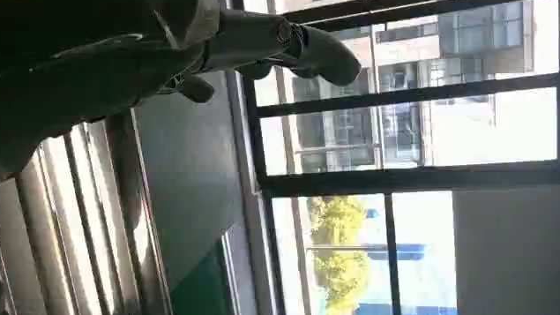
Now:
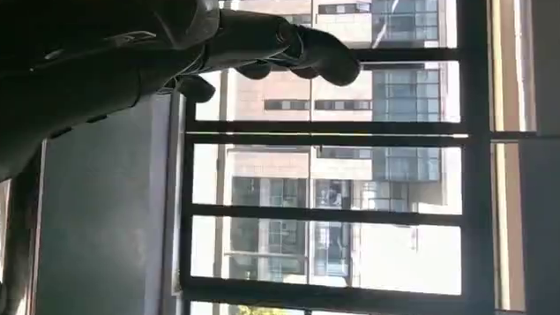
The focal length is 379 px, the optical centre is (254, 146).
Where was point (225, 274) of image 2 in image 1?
[298, 170]
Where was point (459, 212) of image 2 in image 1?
[555, 68]
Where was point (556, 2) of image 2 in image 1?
out of view
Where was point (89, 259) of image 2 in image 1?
[179, 159]
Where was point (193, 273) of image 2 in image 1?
[269, 172]
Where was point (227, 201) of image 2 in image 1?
[289, 100]
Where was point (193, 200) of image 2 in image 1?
[257, 104]
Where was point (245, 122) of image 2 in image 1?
[295, 13]
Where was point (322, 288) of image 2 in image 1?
[398, 171]
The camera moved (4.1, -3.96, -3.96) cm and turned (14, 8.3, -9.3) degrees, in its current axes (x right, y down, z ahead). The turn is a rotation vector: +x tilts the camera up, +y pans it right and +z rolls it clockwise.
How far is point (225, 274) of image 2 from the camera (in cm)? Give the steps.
Same point in image 1: (298, 170)
Lens distortion: small
Corrected for the turn = (298, 170) rotated by (-14, -8.3, 9.3) degrees = (231, 268)
Shift in x = 231 - 225 = 6 px, too small to triangulate
Estimated depth: about 225.6 cm
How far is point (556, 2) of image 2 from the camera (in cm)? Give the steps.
Same point in image 1: out of view, so can't triangulate
Estimated depth: about 176.2 cm
